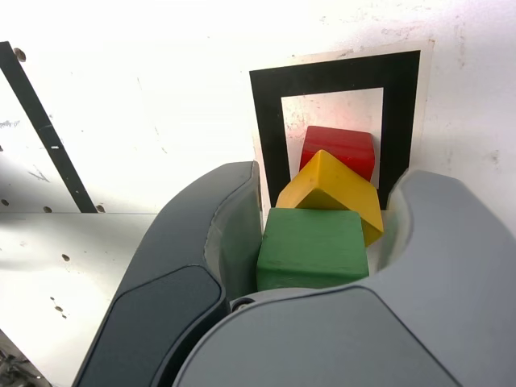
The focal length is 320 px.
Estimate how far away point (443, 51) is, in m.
0.169
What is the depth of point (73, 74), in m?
0.225
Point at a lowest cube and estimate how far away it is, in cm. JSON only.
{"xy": [340, 150], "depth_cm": 17.9}
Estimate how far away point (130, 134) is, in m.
0.242
